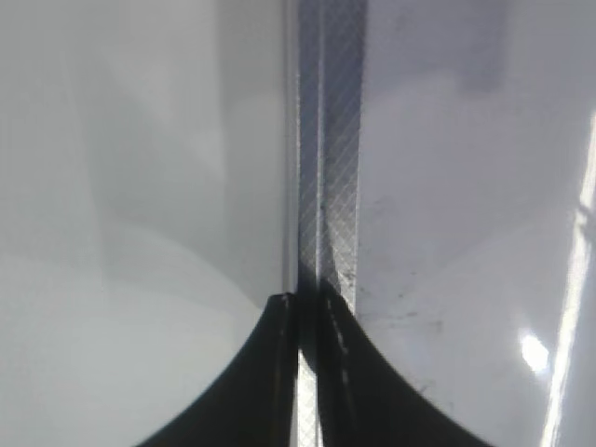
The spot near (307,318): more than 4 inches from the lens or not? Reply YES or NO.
YES
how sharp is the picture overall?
pretty soft and blurry
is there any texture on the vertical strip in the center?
yes, it has a fine crosshatched, diamond-like texture.
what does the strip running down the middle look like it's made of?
shiny metal or foil-like material
